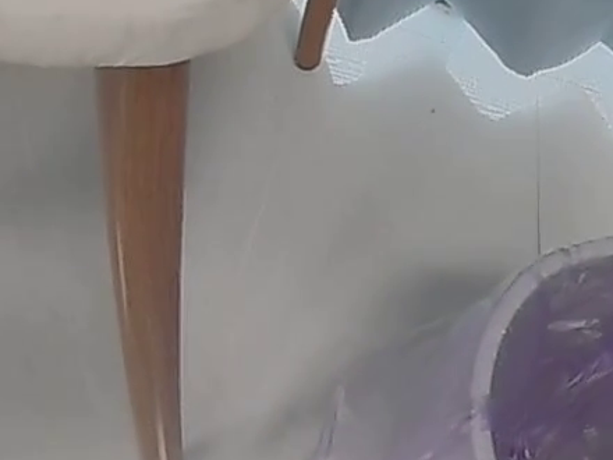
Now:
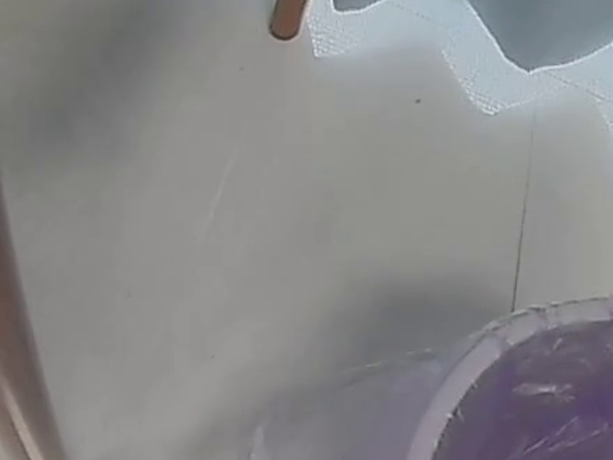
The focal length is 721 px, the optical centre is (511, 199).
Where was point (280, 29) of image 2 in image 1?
[304, 62]
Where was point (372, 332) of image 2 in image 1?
[419, 314]
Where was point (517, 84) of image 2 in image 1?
[519, 89]
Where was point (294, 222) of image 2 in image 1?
[339, 227]
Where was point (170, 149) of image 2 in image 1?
[223, 176]
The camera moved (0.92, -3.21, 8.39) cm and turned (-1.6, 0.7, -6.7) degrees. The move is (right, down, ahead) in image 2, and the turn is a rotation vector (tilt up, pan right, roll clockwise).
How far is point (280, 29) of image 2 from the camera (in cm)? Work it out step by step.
Same point in image 1: (304, 62)
Lens distortion: too large to triangulate
Depth ≈ 67.6 cm
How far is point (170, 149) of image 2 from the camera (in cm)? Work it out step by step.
Same point in image 1: (223, 176)
Lens distortion: too large to triangulate
Depth ≈ 57.9 cm
